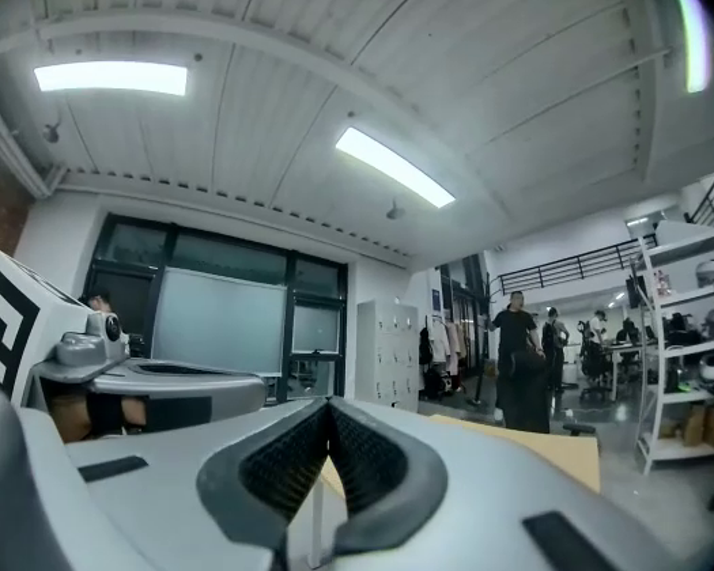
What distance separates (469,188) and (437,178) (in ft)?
1.364

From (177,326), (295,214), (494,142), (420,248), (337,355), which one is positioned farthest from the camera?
(420,248)

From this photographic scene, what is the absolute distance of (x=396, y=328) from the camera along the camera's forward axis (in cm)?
272.7

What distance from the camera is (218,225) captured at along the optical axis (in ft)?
6.887

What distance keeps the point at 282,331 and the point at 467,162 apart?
9.150ft

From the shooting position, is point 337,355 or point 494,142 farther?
point 337,355

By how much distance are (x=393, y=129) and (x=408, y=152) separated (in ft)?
0.914

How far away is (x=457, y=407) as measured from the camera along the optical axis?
2758 millimetres

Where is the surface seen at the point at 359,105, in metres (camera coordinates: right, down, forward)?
(0.054, -1.296, 1.231)

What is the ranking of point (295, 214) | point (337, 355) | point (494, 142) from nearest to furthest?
point (494, 142)
point (295, 214)
point (337, 355)

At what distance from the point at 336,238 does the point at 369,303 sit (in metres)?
1.029

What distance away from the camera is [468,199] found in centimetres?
220.2

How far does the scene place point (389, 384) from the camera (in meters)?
2.469

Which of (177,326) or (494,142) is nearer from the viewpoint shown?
(494,142)

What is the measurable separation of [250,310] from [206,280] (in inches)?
26.39

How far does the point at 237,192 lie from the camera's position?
6.552 feet

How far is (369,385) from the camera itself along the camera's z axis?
2.398 metres

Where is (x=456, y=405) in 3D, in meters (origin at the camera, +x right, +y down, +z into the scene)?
(1.610, 1.861, 2.843)

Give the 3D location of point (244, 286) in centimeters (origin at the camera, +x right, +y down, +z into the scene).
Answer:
(-142.0, -0.1, 236.5)

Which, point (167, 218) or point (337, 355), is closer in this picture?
point (167, 218)

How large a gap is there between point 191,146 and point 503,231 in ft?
11.934

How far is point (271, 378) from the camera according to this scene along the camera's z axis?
2306 millimetres

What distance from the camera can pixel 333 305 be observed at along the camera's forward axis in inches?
120.36
